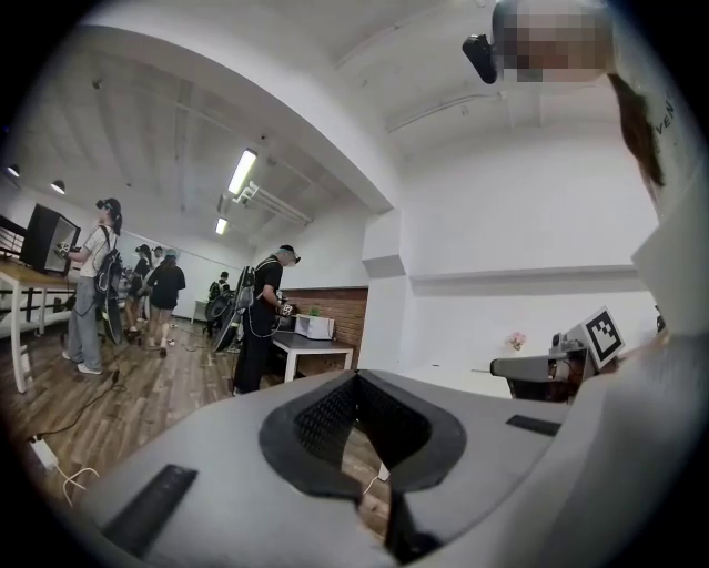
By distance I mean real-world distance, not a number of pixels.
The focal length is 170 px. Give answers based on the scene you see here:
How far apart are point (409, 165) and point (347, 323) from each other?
84.80 inches

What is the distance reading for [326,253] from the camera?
99.76 inches

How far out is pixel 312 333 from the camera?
1.800 m

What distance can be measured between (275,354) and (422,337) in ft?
8.524

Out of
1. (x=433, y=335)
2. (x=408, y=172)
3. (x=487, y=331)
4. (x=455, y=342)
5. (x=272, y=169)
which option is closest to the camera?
(x=487, y=331)

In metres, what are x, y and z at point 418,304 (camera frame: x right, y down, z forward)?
(0.591, 0.190, 1.473)

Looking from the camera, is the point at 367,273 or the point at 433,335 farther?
the point at 367,273

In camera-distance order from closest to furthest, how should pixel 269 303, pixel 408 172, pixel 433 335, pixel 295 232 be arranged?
1. pixel 433 335
2. pixel 269 303
3. pixel 408 172
4. pixel 295 232

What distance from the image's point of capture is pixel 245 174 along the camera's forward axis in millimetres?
2103

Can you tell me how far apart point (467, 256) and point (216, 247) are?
272.37 inches

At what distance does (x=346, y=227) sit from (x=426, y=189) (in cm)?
121.6

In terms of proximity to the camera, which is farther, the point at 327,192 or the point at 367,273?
the point at 327,192

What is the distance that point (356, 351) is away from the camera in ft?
6.063

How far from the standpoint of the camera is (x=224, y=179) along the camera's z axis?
8.925ft

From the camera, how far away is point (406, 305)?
141.0 cm

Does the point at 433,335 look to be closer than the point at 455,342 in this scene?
No

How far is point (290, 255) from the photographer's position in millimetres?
1842

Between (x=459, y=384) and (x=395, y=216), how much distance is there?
142.8 cm

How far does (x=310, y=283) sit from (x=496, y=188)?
2.622m

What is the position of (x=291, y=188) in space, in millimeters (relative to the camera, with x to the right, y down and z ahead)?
(-1200, -1822, 2809)

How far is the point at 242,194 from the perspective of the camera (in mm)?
2478

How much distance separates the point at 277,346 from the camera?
2699mm

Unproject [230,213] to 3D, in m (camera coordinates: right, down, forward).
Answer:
(-3.401, -1.926, 3.769)
